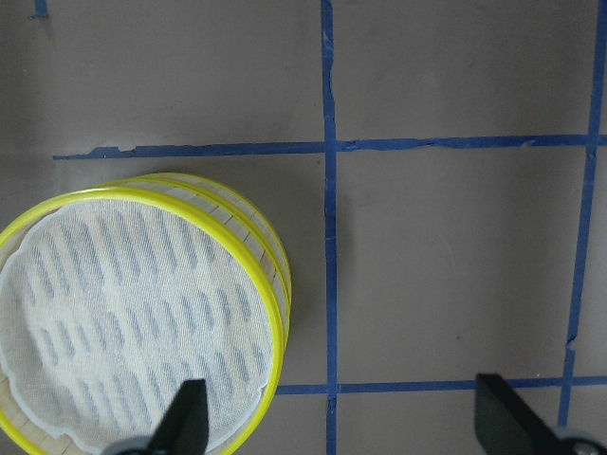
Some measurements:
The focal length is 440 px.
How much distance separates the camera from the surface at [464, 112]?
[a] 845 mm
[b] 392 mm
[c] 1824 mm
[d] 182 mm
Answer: [b]
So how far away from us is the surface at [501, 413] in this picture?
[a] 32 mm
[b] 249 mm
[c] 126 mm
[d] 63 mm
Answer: [c]
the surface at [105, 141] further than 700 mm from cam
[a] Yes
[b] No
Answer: [b]
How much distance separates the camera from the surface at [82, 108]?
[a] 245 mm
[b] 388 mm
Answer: [b]
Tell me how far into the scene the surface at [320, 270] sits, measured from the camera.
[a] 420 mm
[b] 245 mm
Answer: [a]
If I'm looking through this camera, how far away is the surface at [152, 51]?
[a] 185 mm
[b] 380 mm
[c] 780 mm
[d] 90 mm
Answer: [b]
